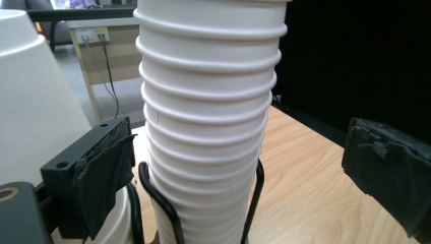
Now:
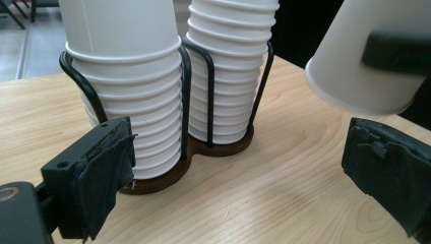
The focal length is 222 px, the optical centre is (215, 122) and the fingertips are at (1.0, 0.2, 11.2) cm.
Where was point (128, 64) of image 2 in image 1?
out of view
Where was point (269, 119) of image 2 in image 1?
[270, 219]
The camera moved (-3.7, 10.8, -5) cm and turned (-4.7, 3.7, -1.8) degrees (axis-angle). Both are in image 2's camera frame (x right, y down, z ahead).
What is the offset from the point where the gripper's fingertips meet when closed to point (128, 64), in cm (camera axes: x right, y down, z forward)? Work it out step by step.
Same point in image 1: out of view, so can't triangulate
Depth ~ 15.1 cm
Right of the camera = (x - centre x) * depth / focal length = (128 - 215) * 15.1 / 222 = -5.9 cm
Down from the camera = (y - centre y) * depth / focal length = (64 - 122) * 15.1 / 222 = -3.9 cm
From the fingertips = (right, down, depth) - fingertips = (-5.9, -3.9, 15.1) - (1.0, 0.2, 11.2) = (-6.9, -4.1, 3.9) cm
Is that point where the fingertips would close? no
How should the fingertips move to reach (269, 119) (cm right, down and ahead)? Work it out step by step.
Same point in image 1: (270, 219)
Lens distortion: small
Without the rotation = (270, 219) rotated by (4.7, -3.7, 1.8) degrees = (251, 198)
Parallax in y = 198 - 119 = 79 px
Pixels from centre = 198 - 122 = 76 px
Depth = (focal length * move down - pixels from centre * move ahead) / parallax = (222 * 10.8 - 76 * (-5)) / 79 = (2397.6 - (-380)) / 79 = 2777.6 / 79 = 35.2 cm
Right of the camera ~ 8.7 cm
Down from the camera ~ -0.4 cm
From the fingertips = (right, down, depth) - fingertips = (8.7, -0.4, 35.2) - (1.0, 0.2, 11.2) = (7.7, -0.6, 24.0) cm
Is that point where the fingertips would close? no
